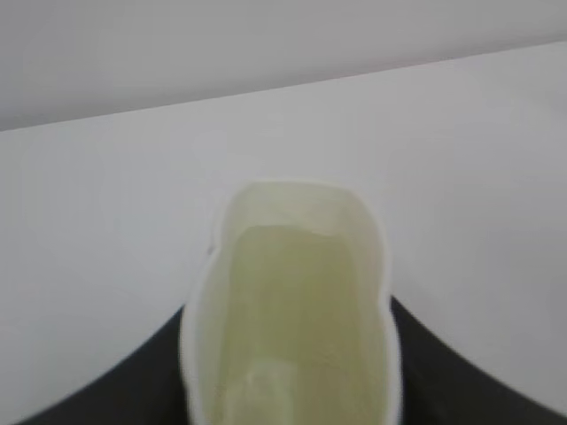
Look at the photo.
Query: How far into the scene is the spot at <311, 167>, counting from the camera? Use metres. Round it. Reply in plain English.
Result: The distance between the lens and the spot at <311, 167> is 0.29 metres.
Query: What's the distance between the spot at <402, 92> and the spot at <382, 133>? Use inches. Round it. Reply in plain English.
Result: The real-world distance between the spot at <402, 92> and the spot at <382, 133> is approximately 3 inches.
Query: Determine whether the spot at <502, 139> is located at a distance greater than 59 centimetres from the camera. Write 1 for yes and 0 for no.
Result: 0
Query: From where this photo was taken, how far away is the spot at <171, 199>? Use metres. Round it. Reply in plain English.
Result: The range from the camera to the spot at <171, 199> is 0.26 metres.
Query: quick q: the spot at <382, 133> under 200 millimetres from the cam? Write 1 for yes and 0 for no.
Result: 0
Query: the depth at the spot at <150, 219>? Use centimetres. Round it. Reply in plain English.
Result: The z-distance from the camera to the spot at <150, 219> is 25 centimetres.
